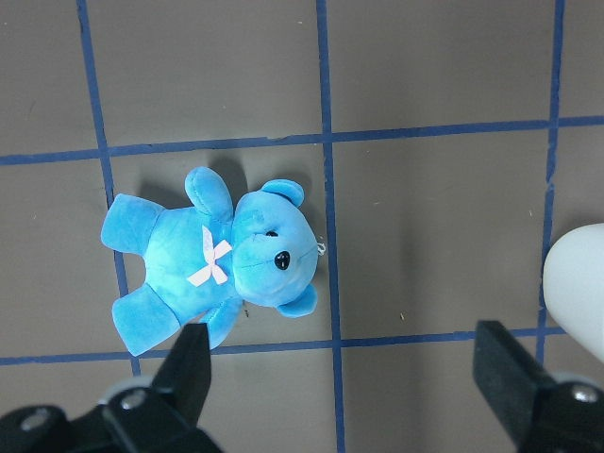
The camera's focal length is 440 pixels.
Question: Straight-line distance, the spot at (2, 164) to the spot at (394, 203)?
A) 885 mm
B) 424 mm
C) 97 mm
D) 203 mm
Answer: B

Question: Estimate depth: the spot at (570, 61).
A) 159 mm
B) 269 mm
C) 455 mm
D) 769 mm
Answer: C

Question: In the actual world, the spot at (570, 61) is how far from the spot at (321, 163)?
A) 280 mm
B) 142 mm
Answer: A

